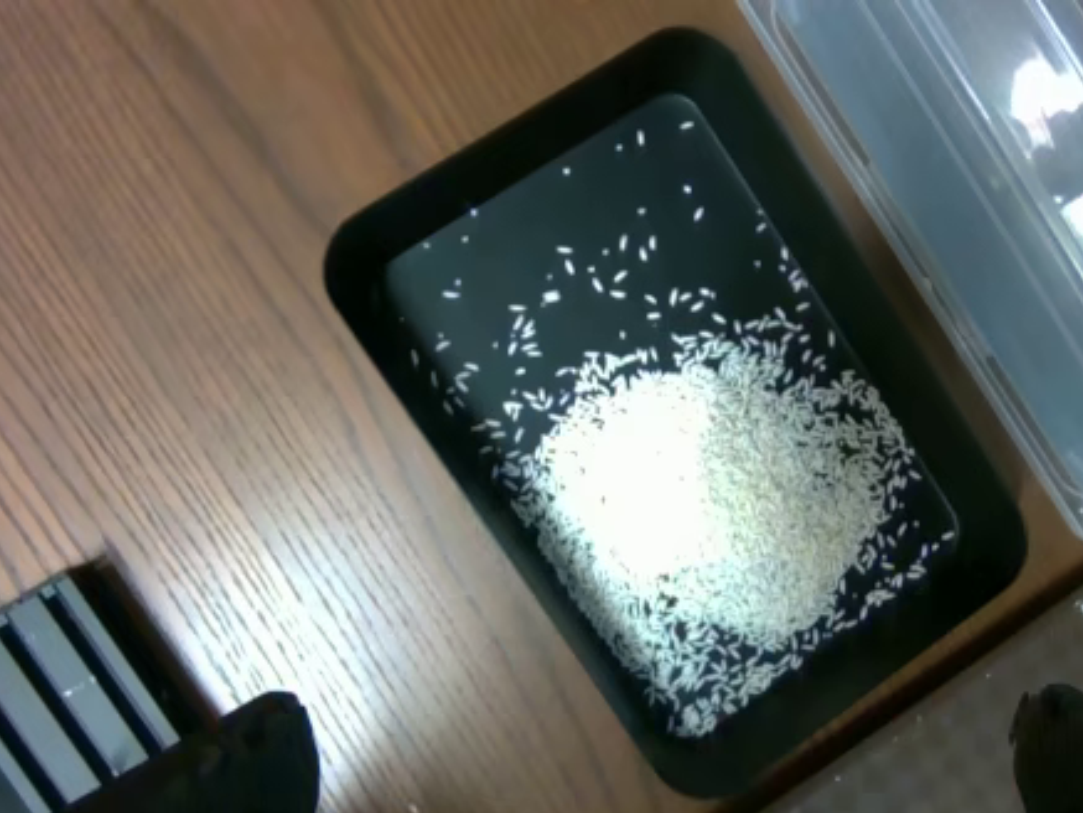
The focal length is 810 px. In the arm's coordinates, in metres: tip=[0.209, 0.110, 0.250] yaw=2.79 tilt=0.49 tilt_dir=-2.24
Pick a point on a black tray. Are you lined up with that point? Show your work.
Black tray: at (420, 244)
Going straight down, the gripper lands at: (561, 531)
Error right in the image: about -0.059 m
Error up in the image: about 0.121 m
Image right, in the arm's axes = (cos(yaw), sin(yaw)) = (cos(2.79), sin(2.79)) = (-0.939, 0.344)
Image up, in the arm's axes = (-sin(yaw), cos(yaw)) = (-0.344, -0.939)
Move = error right * image right + error up * image up = -0.059 * (-0.939, 0.344) + 0.121 * (-0.344, -0.939) = (0.014, -0.134) m
Goal = tip + move = (0.209, 0.110) + (0.014, -0.134) = (0.223, -0.024) m
Distance to move = sqrt(0.014^2 + (-0.134)^2) = 0.135 m
Lined up (within 0.02 m)? 0.135 >= 0.02, so no
